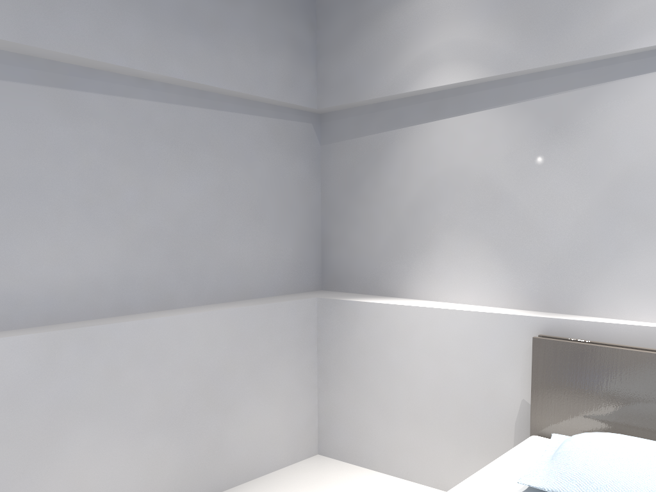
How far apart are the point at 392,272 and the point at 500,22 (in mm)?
1382

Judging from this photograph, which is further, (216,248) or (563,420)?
(216,248)

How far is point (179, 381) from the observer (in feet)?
8.60

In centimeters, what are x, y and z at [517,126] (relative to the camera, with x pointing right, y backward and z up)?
(89, -267, 56)

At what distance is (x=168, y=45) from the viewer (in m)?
2.62

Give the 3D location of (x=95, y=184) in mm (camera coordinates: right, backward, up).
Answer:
(-1023, -2496, 272)

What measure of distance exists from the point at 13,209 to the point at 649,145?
2561mm

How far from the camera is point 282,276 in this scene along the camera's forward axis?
3.32m

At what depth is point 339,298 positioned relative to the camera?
3.17 metres

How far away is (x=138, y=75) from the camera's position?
260 cm

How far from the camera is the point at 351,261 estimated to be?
3.40m

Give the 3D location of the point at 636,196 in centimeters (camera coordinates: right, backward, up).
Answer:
(127, -233, 20)

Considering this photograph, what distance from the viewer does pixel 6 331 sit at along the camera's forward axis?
7.32ft

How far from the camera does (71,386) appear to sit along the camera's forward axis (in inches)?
89.9

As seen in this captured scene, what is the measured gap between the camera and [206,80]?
9.14 feet

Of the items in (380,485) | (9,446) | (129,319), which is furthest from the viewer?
(380,485)

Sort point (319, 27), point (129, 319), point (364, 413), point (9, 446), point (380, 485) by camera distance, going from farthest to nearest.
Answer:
point (319, 27) > point (364, 413) > point (380, 485) > point (129, 319) > point (9, 446)

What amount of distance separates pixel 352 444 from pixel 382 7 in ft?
7.79

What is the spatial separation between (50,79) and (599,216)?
2.38 meters

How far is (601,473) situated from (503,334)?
0.87 metres

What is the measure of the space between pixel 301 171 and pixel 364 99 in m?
0.58

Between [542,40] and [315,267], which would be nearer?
[542,40]

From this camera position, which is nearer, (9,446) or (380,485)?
(9,446)
